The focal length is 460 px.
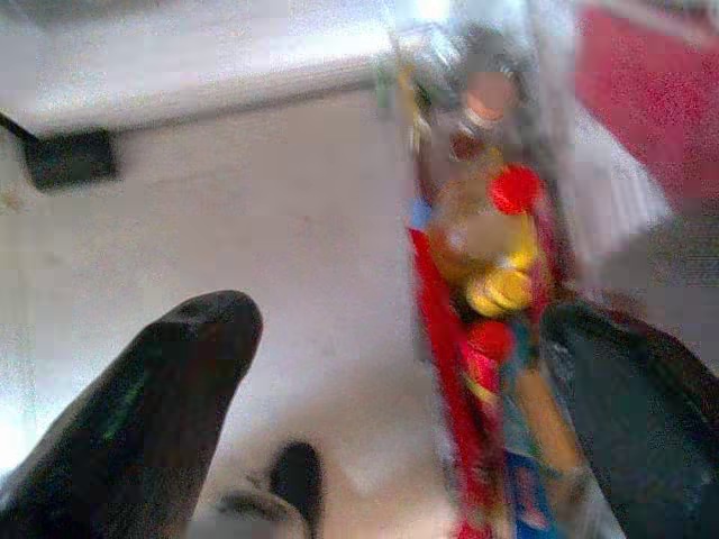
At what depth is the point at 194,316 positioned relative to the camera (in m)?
0.08

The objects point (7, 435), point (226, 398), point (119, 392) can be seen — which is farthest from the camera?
point (7, 435)

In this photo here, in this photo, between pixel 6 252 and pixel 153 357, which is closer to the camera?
pixel 153 357

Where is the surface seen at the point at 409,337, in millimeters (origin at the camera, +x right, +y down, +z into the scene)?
(73, 103, 641)

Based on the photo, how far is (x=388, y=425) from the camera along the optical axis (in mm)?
618

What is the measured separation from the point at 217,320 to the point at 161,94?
62.9cm

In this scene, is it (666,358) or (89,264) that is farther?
(89,264)

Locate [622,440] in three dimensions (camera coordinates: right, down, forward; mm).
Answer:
(44, 29, 75)

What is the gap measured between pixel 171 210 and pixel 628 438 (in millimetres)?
686

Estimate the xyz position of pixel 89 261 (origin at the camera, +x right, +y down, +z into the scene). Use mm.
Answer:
(-391, -6, 654)

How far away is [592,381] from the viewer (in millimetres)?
83

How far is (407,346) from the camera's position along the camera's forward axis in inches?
25.16

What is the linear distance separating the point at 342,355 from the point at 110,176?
43.2cm

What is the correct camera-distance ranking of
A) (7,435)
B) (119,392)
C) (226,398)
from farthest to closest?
(7,435)
(226,398)
(119,392)

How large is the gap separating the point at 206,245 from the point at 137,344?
62.3cm

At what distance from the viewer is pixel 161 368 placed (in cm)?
6.5

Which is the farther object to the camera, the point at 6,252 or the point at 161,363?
the point at 6,252

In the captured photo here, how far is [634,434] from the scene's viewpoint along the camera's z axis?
0.07m

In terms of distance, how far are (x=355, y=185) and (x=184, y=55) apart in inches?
11.55

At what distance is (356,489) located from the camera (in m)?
0.60

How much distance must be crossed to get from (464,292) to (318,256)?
0.31 meters

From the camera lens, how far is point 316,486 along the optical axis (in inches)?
23.22

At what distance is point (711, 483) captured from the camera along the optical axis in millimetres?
56
